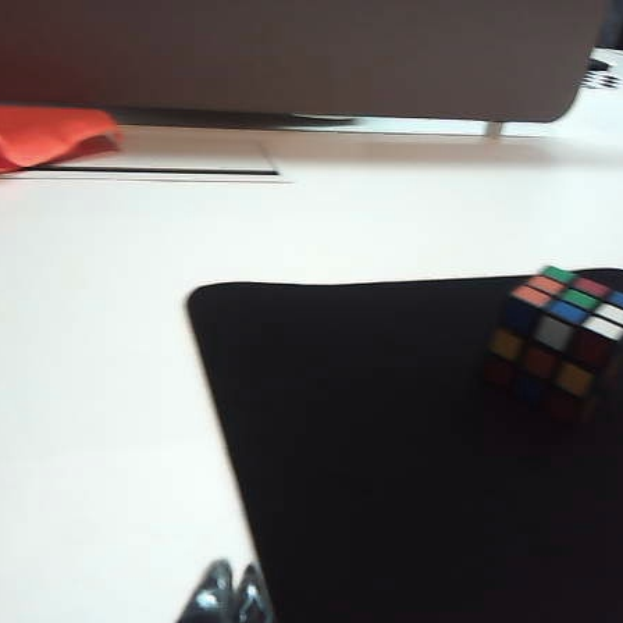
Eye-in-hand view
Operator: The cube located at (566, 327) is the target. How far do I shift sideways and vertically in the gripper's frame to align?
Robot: right 14.3 centimeters, down 7.2 centimeters
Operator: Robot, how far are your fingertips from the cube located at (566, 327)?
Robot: about 27.0 centimeters
